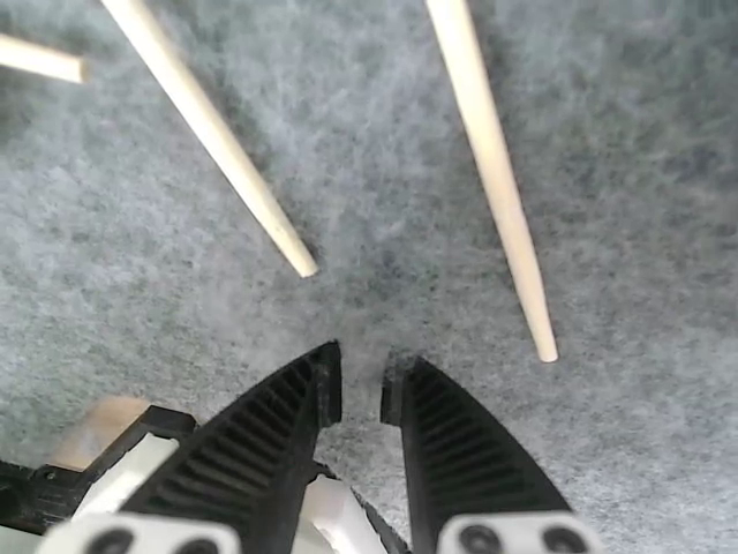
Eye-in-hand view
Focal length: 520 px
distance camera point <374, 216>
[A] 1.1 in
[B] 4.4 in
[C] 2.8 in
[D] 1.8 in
[B]
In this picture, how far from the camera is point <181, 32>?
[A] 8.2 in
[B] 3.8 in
[B]
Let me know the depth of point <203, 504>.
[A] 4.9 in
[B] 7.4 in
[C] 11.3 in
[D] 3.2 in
[D]
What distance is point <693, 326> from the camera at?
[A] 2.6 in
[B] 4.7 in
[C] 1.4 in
[B]
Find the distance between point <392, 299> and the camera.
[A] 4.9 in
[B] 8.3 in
[A]
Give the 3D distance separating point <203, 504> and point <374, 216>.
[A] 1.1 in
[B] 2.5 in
[B]
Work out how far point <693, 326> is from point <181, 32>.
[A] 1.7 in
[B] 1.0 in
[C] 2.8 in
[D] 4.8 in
[D]
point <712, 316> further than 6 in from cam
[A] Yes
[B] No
[B]
